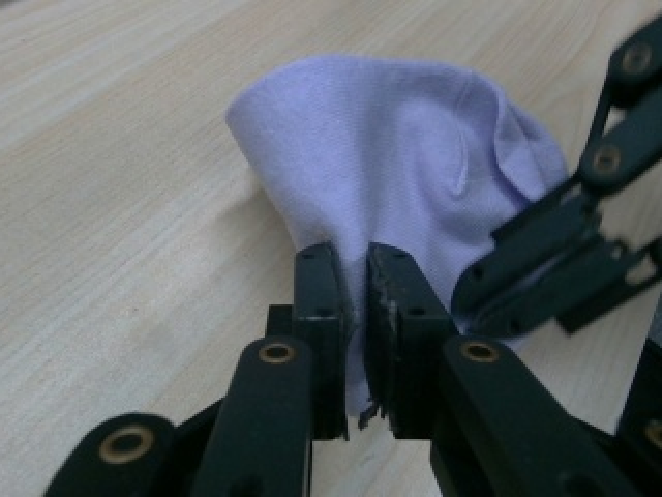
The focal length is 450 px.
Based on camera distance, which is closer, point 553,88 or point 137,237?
point 137,237

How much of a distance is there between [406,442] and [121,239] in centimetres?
9.5

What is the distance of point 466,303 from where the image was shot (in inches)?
3.68

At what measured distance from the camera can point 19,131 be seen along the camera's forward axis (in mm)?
128

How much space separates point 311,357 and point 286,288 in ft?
0.207

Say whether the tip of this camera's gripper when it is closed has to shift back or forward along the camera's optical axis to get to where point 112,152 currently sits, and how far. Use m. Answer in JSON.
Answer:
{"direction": "forward", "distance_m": 0.020}

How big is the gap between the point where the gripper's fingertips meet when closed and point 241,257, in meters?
0.036

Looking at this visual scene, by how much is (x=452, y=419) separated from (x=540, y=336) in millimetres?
94

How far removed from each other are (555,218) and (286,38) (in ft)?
0.412

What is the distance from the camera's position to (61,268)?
11.5 centimetres

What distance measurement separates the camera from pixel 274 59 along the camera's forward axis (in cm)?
16.8

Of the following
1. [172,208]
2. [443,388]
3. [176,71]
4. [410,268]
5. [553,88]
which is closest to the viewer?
[443,388]

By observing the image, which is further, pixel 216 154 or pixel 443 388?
pixel 216 154

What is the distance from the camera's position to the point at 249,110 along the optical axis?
0.097 metres

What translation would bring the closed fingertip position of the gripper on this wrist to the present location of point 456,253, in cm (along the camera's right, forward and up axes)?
(3.1, 2.0, 0.6)

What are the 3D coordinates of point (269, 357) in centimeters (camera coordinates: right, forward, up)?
(-0.9, 6.8, -1.6)

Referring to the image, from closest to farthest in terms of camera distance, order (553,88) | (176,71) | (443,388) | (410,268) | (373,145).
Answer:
(443,388) < (410,268) < (373,145) < (176,71) < (553,88)

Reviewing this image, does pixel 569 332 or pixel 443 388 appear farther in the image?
pixel 569 332

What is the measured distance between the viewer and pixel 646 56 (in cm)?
9.8

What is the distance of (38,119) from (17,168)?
0.018m

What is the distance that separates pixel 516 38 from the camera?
21.7cm

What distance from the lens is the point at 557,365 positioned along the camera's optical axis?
144 millimetres

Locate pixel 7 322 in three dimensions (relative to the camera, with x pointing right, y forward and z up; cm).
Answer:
(-7.9, 10.6, -1.8)

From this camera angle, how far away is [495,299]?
0.095m

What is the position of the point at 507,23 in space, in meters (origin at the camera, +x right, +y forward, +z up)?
(0.086, 0.220, 0.109)

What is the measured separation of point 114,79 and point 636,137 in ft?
0.484

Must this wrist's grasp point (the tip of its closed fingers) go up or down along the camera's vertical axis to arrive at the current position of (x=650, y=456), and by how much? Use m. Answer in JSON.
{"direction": "down", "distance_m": 0.017}
